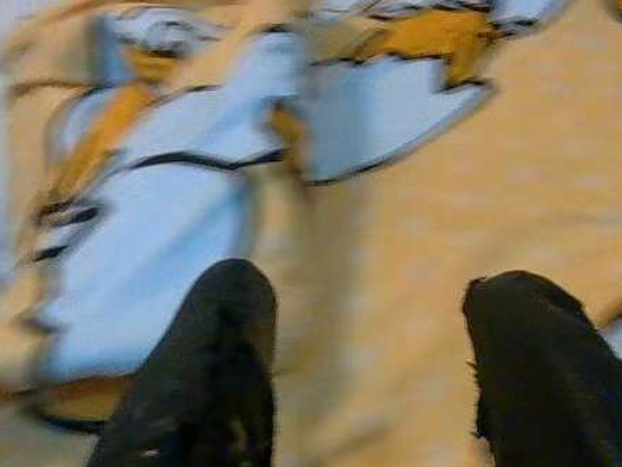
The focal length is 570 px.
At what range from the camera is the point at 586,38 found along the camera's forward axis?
0.305m

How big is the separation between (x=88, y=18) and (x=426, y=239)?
0.959 feet

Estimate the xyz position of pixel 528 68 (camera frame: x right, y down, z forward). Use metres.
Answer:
(0.118, -0.090, 0.305)

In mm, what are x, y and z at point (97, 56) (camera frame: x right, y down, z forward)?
(-147, -122, 396)

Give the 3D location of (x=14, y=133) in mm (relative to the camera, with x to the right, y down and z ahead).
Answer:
(-216, -72, 418)

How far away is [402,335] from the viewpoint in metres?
0.220

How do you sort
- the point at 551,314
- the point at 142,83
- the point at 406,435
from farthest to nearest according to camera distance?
the point at 142,83 → the point at 406,435 → the point at 551,314

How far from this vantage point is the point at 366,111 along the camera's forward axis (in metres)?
0.328

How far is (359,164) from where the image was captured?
29.9cm

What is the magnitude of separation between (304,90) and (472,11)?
0.158 m

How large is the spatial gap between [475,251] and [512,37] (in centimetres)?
16.4

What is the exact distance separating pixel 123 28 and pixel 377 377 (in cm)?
29.8

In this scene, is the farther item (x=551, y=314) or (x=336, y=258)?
(x=336, y=258)

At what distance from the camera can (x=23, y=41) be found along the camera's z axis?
0.488 m

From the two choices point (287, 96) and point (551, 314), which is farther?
point (287, 96)

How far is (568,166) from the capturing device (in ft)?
0.803

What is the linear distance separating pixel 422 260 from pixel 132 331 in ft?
0.390

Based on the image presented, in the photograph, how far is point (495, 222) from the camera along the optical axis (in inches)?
9.37

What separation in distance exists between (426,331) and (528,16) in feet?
0.740

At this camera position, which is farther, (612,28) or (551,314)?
(612,28)

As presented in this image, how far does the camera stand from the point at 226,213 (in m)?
0.225

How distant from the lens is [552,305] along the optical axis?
8.3cm

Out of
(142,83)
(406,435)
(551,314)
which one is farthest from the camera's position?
(142,83)
